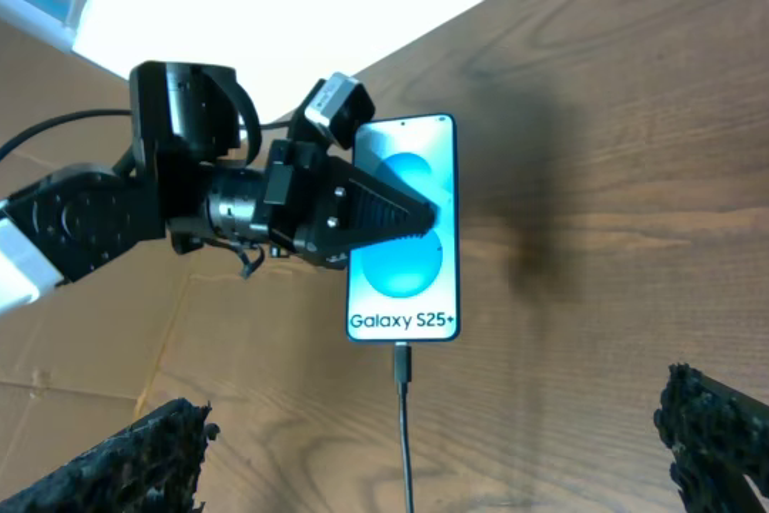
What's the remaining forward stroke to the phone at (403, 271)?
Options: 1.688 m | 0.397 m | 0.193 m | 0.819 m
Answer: 0.193 m
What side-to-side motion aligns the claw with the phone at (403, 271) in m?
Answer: 0.007 m left
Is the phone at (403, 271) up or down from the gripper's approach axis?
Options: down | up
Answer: down
